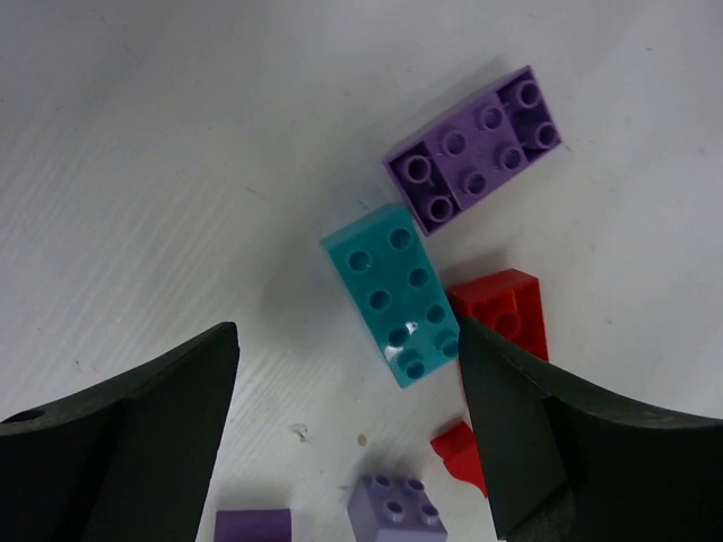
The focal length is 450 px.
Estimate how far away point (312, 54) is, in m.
0.15
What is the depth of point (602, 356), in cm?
21.9
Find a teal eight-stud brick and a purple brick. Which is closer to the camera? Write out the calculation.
Teal eight-stud brick: at (377, 254), depth ≈ 15.6 cm
Purple brick: at (237, 525), depth ≈ 18.3 cm
Comparison: 15.6 < 18.3
Answer: teal eight-stud brick
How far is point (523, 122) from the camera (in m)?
0.17
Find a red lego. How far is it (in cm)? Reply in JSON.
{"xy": [503, 299], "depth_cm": 17.4}
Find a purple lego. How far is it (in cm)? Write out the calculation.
Location: (478, 146)
Endpoints: (404, 196), (543, 102)
Size in the image = √((543 − 404)² + (196 − 102)²) = 168 px
Real size ≈ 6.3 cm
Distance from the camera = focal length × real size ÷ size in the image = 450 × 6.3 ÷ 168 = 16.9 cm
